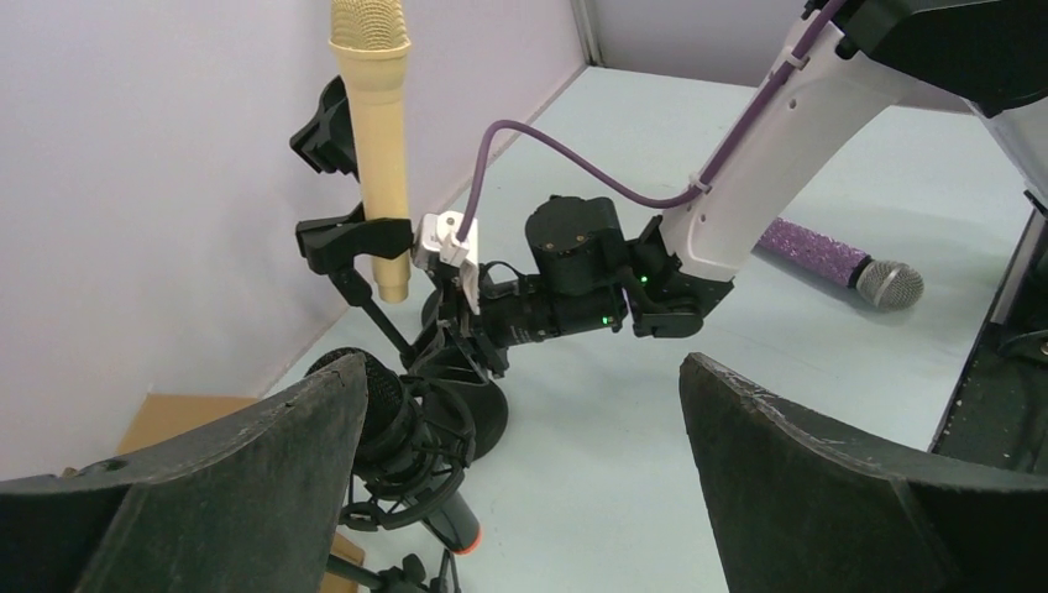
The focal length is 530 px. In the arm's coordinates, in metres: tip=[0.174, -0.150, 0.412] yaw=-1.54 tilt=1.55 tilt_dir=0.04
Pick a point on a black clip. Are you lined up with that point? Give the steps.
Black clip: pixel (350, 237)
Going straight down, the gripper lands: below the picture
Offset right in the picture ~ -0.167 m
Offset up in the picture ~ 0.199 m
Picture right, in the arm's axes = (cos(yaw), sin(yaw)) = (cos(-1.54), sin(-1.54)) = (0.031, -1.000)
Picture up, in the arm's axes = (-sin(yaw), cos(yaw)) = (1.000, 0.031)
Move = offset right * picture right + offset up * picture up = -0.167 * (0.031, -1.000) + 0.199 * (1.000, 0.031) = (0.194, 0.173) m
New position = tip + move = (0.174, -0.150) + (0.194, 0.173) = (0.368, 0.023) m
Length of the move = sqrt(0.194**2 + 0.173**2) = 0.260 m
Lined up (within 0.02 m)? 0.260 >= 0.02, so no
